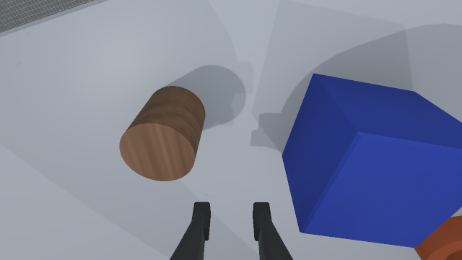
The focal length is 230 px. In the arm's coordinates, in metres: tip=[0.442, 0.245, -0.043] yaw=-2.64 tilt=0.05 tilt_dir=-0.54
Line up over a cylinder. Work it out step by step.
Cylinder: at (164, 135)
Going straight down, the gripper lands at: (233, 150)
Offset right in the image ≈ -0.031 m
Offset up in the image ≈ 0.041 m
Image right, in the arm's axes = (cos(yaw), sin(yaw)) = (cos(-2.64), sin(-2.64)) = (-0.877, -0.481)
Image up, in the arm's axes = (-sin(yaw), cos(yaw)) = (0.481, -0.877)
Move = offset right · image right + offset up · image up = -0.031 · (-0.877, -0.481) + 0.041 · (0.481, -0.877) = (0.047, -0.021) m
Target = tip + move = (0.442, 0.245) + (0.047, -0.021) = (0.489, 0.224) m
Length of the move = √(0.047² + (-0.021)²) = 0.051 m
Already lined up (within 0.02 m)? 0.051 ≥ 0.02, so no
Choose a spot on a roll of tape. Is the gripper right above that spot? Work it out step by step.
Roll of tape: at (443, 242)
Going straight down, the gripper lands at: (233, 150)
Offset right in the image ≈ 0.173 m
Offset up in the image ≈ -0.078 m
Image right, in the arm's axes = (cos(yaw), sin(yaw)) = (cos(-2.64), sin(-2.64)) = (-0.877, -0.481)
Image up, in the arm's axes = (-sin(yaw), cos(yaw)) = (0.481, -0.877)
Move = offset right · image right + offset up · image up = 0.173 · (-0.877, -0.481) + (-0.078) · (0.481, -0.877) = (-0.189, -0.015) m
Target = tip + move = (0.442, 0.245) + (-0.189, -0.015) = (0.253, 0.230) m
Length of the move = √((-0.189)² + (-0.015)²) = 0.190 m
Lined up (within 0.02 m)? 0.190 ≥ 0.02, so no
